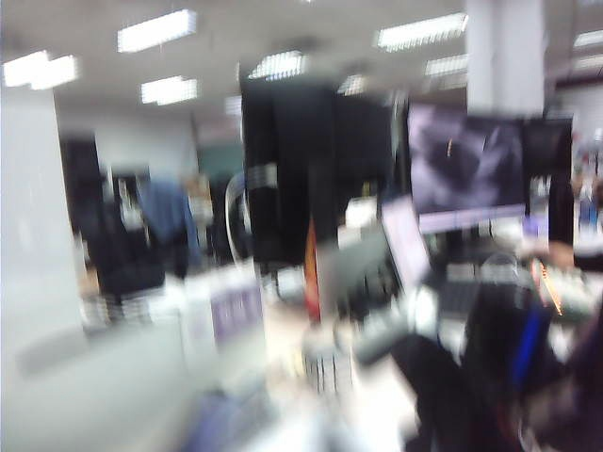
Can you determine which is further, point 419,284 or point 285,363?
point 419,284

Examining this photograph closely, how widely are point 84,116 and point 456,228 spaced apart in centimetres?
556.0

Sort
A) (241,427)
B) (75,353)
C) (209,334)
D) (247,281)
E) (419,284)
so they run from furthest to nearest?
(419,284), (247,281), (209,334), (241,427), (75,353)

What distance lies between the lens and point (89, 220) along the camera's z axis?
2.018 m

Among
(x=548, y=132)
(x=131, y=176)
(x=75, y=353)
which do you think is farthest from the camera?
(x=131, y=176)

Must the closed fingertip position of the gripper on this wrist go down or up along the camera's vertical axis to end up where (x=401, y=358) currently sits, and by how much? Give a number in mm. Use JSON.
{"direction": "down", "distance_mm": 58}

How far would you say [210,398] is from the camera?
0.625 meters

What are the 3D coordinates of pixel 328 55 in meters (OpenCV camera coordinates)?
(0.234, -2.150, 5.352)

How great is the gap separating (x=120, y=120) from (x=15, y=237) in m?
5.834

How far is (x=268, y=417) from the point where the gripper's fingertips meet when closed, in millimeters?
543

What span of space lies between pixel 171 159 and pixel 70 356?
612.4 cm

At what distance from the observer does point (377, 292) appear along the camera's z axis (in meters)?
1.027

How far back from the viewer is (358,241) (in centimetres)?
104.5

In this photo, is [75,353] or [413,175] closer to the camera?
[75,353]

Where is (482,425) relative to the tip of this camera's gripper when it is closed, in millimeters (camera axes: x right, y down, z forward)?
(122, 91, 184)

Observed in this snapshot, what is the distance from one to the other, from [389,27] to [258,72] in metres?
4.276

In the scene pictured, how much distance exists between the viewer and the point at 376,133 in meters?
1.335

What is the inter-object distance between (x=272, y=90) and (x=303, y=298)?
0.518 metres

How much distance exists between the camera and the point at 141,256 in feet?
7.001

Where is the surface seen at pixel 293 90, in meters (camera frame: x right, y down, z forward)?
(-0.041, -0.348, 1.093)

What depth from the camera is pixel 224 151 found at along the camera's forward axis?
633.3 cm

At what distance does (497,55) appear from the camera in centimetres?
363.3

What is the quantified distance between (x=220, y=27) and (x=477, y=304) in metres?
4.530

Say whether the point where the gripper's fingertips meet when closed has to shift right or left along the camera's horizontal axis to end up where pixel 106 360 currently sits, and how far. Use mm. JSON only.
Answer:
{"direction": "left", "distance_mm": 223}

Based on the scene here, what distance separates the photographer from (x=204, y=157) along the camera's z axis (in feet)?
20.641

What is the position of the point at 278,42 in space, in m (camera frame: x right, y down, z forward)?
(-0.350, -2.073, 4.821)

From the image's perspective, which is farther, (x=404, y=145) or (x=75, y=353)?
(x=404, y=145)
